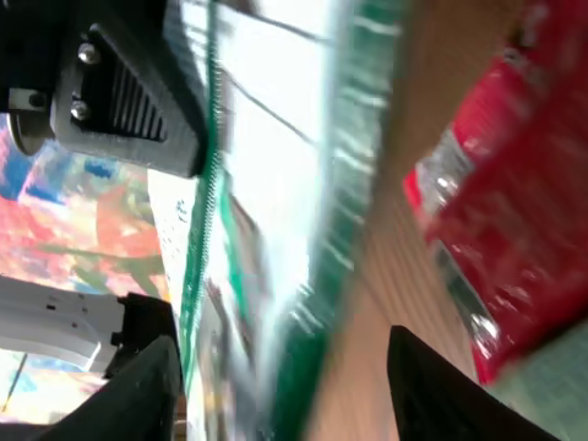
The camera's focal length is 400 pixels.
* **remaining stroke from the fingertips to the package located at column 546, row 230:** 1.7 inches
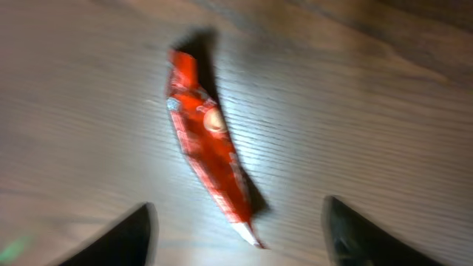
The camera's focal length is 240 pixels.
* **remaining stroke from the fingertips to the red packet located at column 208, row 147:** 2.4 inches
